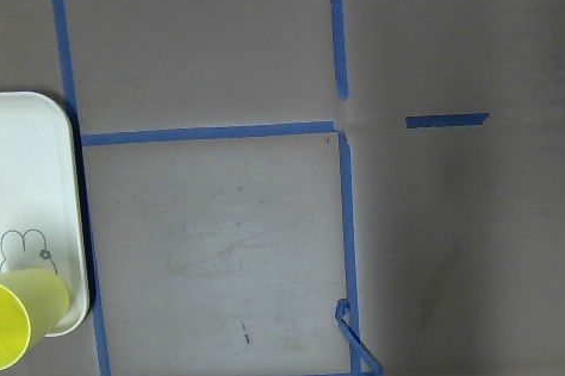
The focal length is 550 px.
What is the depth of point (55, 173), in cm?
49.3
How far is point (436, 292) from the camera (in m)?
0.518
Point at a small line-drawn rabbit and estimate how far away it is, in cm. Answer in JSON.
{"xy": [24, 252], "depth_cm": 50.5}
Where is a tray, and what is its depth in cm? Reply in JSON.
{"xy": [25, 164], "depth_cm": 49.2}
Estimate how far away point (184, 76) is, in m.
0.484
